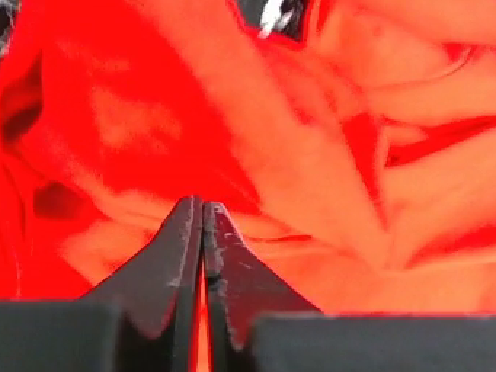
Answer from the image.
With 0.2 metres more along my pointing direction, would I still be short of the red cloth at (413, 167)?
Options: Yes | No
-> No
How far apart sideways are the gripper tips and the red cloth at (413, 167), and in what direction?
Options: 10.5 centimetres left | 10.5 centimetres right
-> 10.5 centimetres right
